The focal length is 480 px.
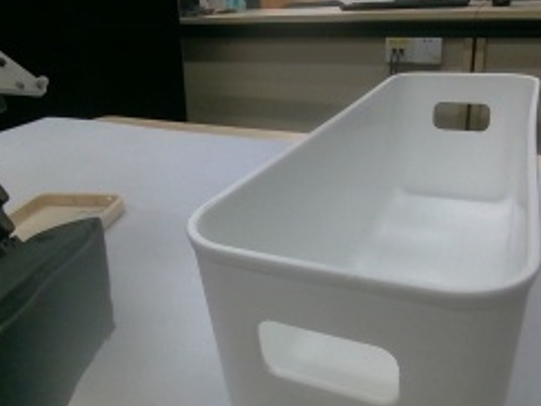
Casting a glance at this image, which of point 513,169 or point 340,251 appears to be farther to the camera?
point 513,169

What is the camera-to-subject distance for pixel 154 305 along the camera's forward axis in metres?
0.28

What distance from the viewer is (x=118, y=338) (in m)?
0.25

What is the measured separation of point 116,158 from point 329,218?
1.103ft

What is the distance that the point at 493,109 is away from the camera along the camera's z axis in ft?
1.11

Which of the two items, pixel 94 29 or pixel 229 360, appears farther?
pixel 94 29

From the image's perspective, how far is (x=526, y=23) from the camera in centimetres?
99.8

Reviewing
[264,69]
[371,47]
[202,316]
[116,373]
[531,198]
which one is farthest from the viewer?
[264,69]

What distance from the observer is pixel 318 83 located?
164.3 cm

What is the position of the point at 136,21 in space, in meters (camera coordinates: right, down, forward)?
(-0.403, -0.551, 1.479)

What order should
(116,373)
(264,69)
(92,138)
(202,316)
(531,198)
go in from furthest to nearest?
(264,69)
(92,138)
(202,316)
(116,373)
(531,198)

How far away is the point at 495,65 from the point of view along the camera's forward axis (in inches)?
54.10

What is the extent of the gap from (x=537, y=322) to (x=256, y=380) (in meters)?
0.17

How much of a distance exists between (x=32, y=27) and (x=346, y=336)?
1.76 meters

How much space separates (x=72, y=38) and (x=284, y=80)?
0.70m

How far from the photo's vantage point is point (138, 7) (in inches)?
57.40

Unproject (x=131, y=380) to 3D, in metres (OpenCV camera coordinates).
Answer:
(-0.063, 0.081, 0.224)

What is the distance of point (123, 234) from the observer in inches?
14.36

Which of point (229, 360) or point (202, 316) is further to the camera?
point (202, 316)

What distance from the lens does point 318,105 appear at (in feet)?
5.50

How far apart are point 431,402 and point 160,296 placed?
0.630 feet

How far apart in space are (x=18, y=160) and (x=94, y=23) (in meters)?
1.18

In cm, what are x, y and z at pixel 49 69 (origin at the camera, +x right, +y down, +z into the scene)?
(-73.3, -44.5, 164.5)
